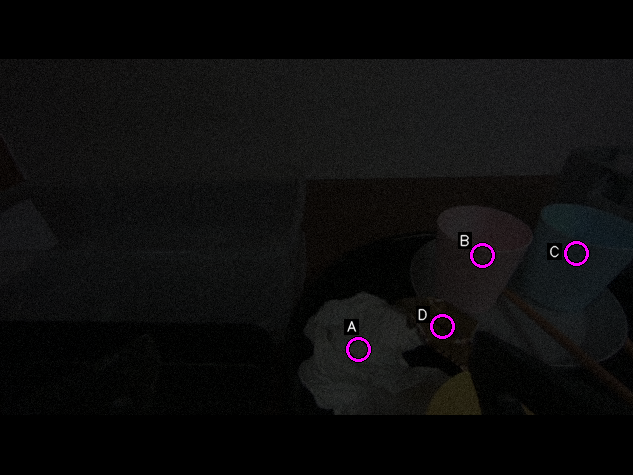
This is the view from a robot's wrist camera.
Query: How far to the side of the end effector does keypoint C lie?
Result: The left/right displacement of keypoint C relative to the tool tip is 21.9 centimeters right.
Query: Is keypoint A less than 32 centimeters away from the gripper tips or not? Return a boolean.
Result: true
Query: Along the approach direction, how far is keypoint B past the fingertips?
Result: The fingertips would draw level with keypoint B after a forward move of 16.0 centimeters.
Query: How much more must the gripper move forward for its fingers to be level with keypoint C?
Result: Ignoring sideways offset, keypoint C is ahead of the fingertips along the tool axis by 16.5 centimeters.
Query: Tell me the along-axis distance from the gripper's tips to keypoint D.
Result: Along the gripper's pointing direction, keypoint D lies ahead of the fingertips by 13.5 centimeters.
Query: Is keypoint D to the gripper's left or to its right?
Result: Relative to the gripper, keypoint D is on the right.
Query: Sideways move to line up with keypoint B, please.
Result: The lateral shift required before the jaws line up with keypoint B is 13.7 centimeters right.
